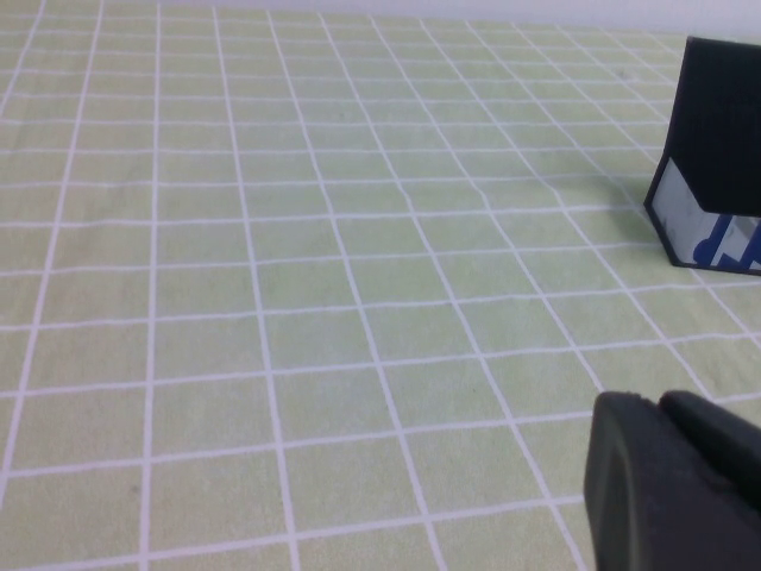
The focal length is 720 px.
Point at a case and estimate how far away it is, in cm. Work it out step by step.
Pixel: (712, 179)
Endpoints: (702, 38), (702, 268)
Size in pixels = 268 - 38 = 230 px
Physical size ≈ 13.1 cm
Depth = focal length * physical size / size in pixels = 720 * 13.1 / 230 = 41.0 cm
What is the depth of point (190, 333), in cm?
32.9
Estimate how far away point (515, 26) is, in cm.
74.6
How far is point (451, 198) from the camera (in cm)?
45.1
